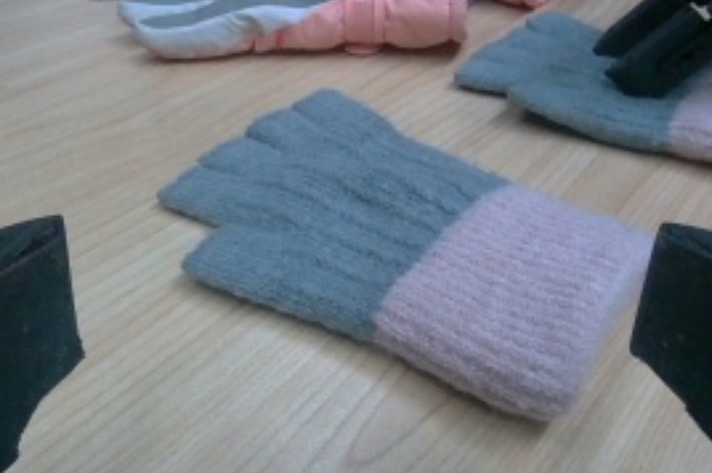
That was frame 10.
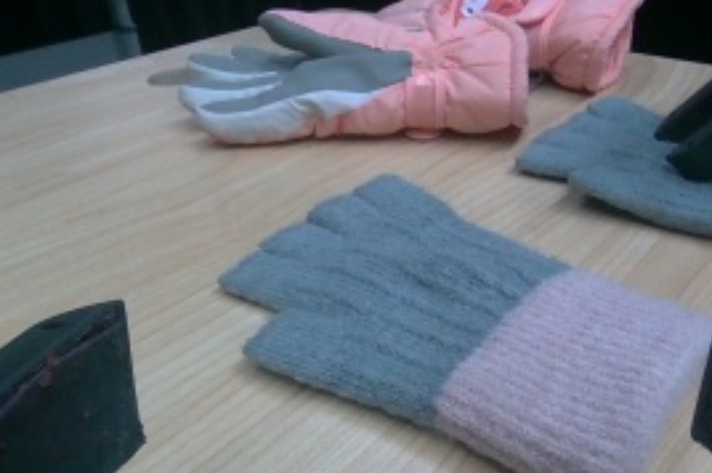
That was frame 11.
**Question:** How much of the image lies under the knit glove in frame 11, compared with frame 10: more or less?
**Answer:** less

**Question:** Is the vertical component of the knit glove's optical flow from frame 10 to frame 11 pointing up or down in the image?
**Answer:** down

